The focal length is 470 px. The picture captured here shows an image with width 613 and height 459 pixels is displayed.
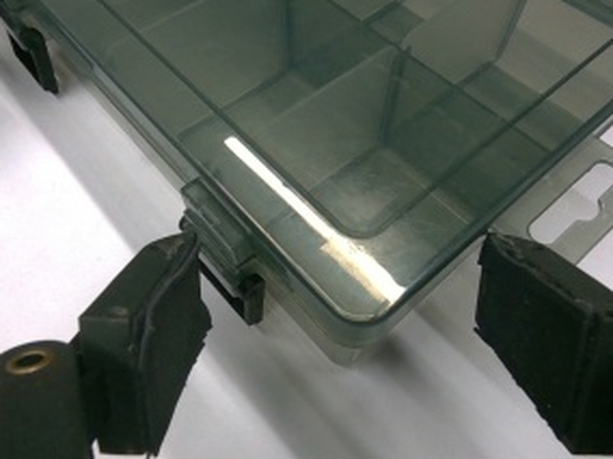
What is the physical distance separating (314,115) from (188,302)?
62 mm

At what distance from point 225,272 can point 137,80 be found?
0.185 ft

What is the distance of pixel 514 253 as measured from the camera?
0.084 metres

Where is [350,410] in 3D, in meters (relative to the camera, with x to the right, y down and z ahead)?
(0.011, 0.047, 0.120)

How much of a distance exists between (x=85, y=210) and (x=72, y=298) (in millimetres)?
30

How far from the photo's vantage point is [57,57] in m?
0.180

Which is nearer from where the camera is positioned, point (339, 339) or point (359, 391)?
point (339, 339)

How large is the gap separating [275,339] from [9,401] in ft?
0.265

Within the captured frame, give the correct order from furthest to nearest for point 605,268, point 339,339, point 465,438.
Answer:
point 605,268 → point 465,438 → point 339,339

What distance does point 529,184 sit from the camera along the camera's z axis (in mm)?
104

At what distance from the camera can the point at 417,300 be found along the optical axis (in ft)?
0.312

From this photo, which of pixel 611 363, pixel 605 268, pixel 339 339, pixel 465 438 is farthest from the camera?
pixel 605 268

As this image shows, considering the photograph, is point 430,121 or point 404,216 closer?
point 404,216

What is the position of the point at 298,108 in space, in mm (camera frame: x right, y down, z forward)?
(-2, -29, 113)

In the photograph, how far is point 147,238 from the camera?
144 mm

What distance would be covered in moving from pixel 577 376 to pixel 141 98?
106 mm

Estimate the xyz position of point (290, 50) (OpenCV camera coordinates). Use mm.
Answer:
(-6, -64, 169)

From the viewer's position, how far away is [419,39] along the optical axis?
130mm

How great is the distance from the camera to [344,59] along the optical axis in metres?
0.148

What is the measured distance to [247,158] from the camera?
0.343 ft

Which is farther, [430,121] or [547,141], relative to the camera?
[430,121]

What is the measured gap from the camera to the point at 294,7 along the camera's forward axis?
5.99 inches

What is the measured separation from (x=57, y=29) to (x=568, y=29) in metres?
0.157
